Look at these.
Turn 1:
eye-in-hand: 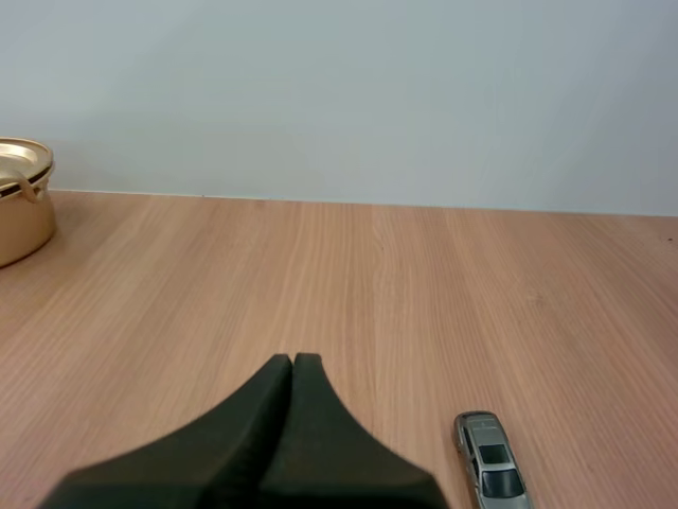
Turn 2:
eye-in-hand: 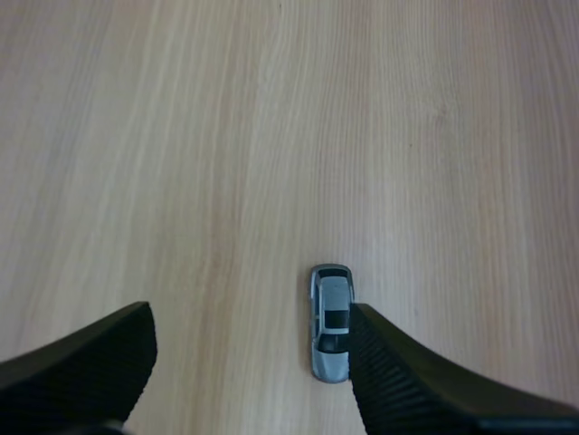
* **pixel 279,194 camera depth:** 231 mm
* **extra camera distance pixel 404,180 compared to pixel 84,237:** 46 mm
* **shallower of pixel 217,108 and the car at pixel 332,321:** The car at pixel 332,321
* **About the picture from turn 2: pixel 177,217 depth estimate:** 216 mm
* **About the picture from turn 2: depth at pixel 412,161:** 254 mm
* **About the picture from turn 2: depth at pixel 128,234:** 209 mm
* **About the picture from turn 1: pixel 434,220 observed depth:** 458 mm
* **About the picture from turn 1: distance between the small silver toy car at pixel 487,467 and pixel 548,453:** 54 mm
